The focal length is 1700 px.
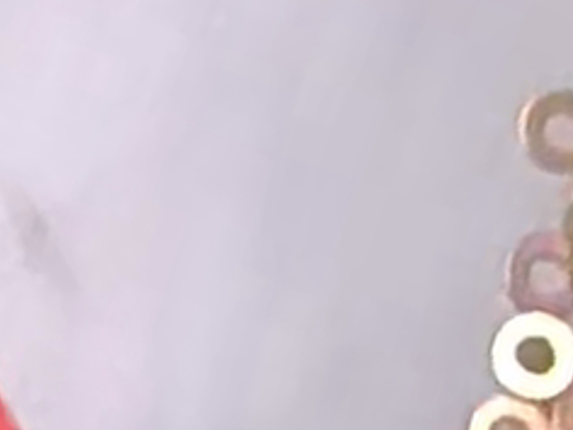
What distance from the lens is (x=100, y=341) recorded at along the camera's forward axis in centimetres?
33.3

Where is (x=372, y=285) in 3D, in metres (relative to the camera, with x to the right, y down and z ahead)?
(0.017, 0.014, 0.343)

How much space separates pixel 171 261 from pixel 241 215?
17mm

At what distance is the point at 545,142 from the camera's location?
0.35 meters

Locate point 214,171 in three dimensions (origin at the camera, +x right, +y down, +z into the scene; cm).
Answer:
(-1.4, -0.9, 34.2)

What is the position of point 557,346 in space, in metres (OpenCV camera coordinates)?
(0.053, 0.026, 0.342)

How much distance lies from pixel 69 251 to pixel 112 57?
40mm

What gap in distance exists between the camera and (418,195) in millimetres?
348

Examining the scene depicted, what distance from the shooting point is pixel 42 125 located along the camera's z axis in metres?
0.34

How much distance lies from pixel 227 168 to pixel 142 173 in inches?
0.68

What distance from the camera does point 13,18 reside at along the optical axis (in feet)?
1.11

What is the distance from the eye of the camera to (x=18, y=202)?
33.5 cm

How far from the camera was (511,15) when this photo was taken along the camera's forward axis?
35.6cm

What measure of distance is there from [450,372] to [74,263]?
7.7cm

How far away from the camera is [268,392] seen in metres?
0.34

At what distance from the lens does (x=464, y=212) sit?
0.35m

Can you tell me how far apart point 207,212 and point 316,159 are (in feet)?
0.08

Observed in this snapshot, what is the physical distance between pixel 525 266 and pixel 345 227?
0.123ft
